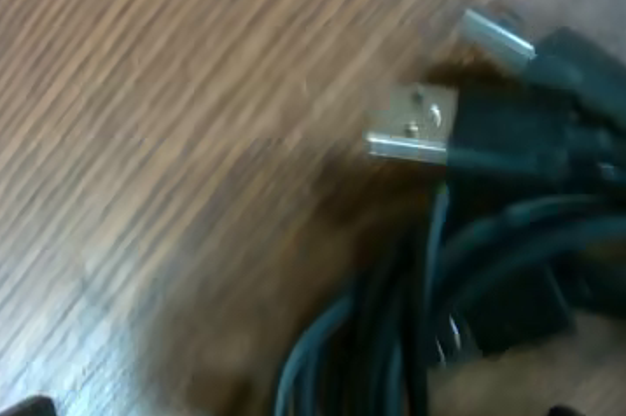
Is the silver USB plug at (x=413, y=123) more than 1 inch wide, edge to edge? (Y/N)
N
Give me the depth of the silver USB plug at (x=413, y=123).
I'd say 4.3 inches.
